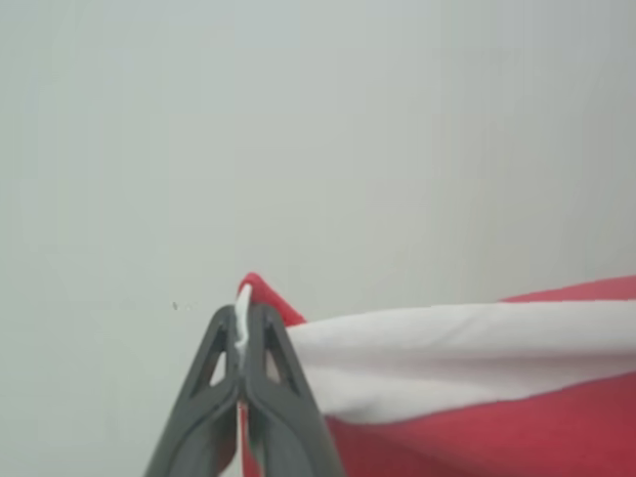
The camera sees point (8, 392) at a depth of 49.3 centimetres.
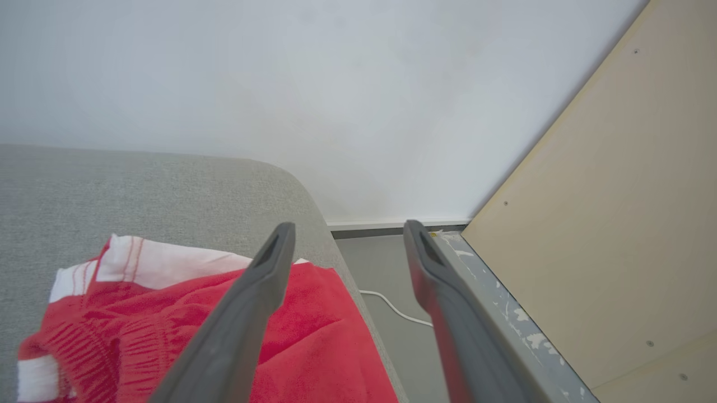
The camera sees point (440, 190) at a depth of 78.8 centimetres.
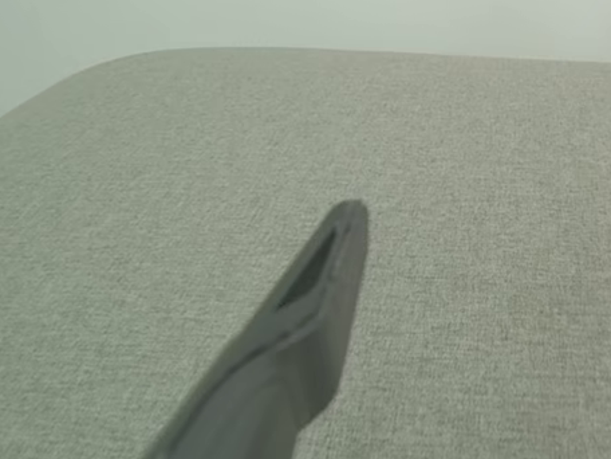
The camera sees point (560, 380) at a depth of 21.0 centimetres.
